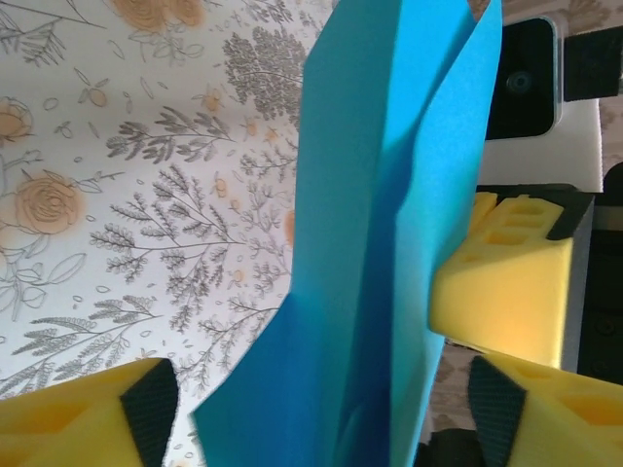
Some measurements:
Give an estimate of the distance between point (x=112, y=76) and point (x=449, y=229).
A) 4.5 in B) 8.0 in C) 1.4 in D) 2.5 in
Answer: B)
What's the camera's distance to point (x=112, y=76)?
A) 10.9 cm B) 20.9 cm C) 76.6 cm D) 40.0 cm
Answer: B)
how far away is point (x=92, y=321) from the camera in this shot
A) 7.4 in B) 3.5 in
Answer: A)
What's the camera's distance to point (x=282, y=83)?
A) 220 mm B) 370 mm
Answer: B)
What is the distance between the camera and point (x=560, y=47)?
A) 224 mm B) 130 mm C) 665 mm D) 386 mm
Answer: B)
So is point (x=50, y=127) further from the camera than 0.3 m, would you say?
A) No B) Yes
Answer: A)
